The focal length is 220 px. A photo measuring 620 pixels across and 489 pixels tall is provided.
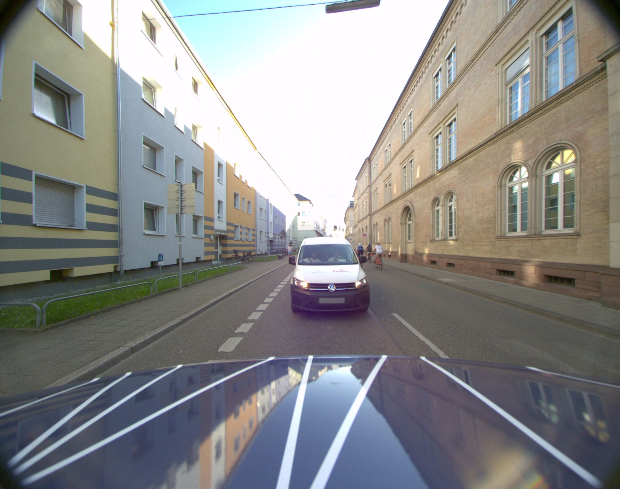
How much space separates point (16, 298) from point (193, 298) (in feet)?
12.5

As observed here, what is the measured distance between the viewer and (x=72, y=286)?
6442mm

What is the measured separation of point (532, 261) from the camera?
24.0 ft

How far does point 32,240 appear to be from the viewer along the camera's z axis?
545 cm

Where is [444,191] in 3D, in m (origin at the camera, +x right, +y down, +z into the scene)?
(7.70, -3.21, 12.56)

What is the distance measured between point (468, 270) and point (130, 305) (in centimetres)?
1305

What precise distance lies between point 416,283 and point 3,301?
12.9 m

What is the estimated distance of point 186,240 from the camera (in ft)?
38.6

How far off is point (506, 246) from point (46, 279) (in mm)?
14710

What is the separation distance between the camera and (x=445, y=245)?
488 inches

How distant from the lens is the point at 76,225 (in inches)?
260

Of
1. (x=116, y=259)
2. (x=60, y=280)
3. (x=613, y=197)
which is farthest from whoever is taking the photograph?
(x=116, y=259)

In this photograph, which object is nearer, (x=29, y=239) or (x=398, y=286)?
(x=29, y=239)

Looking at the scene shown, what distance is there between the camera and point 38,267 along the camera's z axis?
554 cm

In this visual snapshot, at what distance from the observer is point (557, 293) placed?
640 centimetres

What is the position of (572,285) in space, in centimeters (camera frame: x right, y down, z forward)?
(749, 110, 623)

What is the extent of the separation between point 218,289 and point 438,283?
29.8 ft

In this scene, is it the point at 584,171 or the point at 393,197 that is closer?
the point at 584,171

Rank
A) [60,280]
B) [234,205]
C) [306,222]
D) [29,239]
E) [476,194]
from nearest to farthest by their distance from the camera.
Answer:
1. [29,239]
2. [60,280]
3. [476,194]
4. [234,205]
5. [306,222]

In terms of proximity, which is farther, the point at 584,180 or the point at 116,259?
the point at 116,259

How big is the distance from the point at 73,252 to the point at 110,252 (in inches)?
45.8

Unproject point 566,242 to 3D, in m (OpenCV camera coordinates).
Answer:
(7.34, -0.13, 6.26)

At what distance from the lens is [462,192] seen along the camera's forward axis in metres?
10.9
